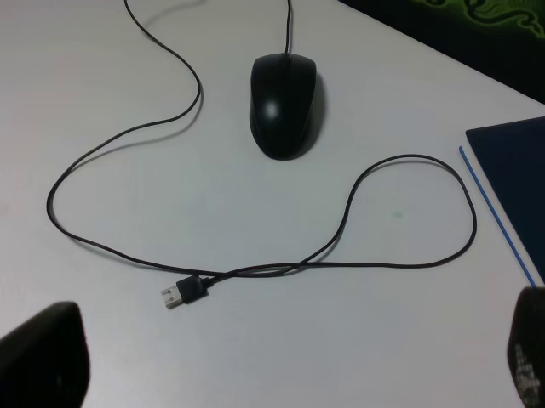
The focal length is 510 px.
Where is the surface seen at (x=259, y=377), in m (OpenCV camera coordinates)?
(-0.011, 0.108, 0.327)

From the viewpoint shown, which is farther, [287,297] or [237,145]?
[237,145]

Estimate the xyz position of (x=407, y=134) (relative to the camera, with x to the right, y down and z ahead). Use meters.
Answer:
(0.113, -0.063, 0.448)

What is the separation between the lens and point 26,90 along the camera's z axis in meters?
0.474

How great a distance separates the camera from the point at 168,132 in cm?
44.7

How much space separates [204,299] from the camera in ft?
1.168

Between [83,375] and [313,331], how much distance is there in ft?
0.781

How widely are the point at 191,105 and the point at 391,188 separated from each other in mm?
190

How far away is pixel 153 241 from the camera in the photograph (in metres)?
0.384

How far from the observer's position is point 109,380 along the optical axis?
0.325 metres

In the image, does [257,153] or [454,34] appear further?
[454,34]

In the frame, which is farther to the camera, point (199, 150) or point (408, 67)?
point (408, 67)

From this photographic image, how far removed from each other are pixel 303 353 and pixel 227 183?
150 millimetres

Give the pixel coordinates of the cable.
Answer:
(108, 142)

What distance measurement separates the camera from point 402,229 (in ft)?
1.288

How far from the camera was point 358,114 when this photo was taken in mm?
461

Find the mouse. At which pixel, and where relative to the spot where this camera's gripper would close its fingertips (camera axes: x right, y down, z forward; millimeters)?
[285,104], offset (3, -111, 283)

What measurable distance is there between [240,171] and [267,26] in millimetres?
186

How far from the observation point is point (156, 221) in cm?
39.4
